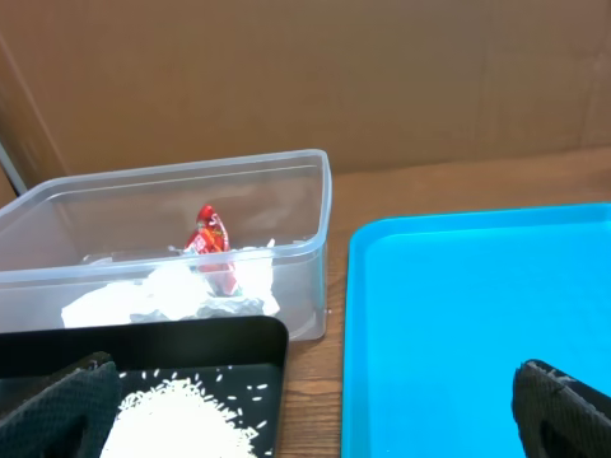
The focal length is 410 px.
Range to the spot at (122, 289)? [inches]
11.7

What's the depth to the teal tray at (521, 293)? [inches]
13.3

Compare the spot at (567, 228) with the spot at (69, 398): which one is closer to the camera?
spot at (69, 398)

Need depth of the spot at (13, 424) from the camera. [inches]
2.5

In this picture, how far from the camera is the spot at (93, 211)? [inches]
18.5

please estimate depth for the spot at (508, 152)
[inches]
23.1

